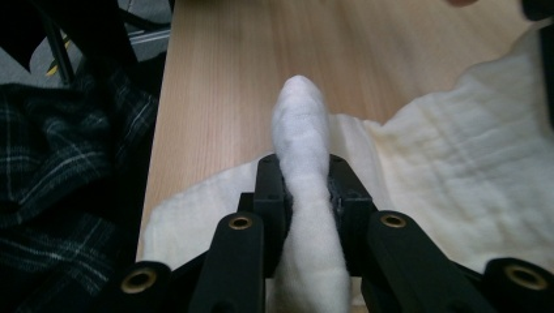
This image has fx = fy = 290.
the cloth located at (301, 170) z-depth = 85 millimeters
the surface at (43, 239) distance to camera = 192 millimeters
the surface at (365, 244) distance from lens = 65 millimeters
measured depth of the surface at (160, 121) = 183 millimeters
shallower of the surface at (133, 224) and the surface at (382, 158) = The surface at (382, 158)
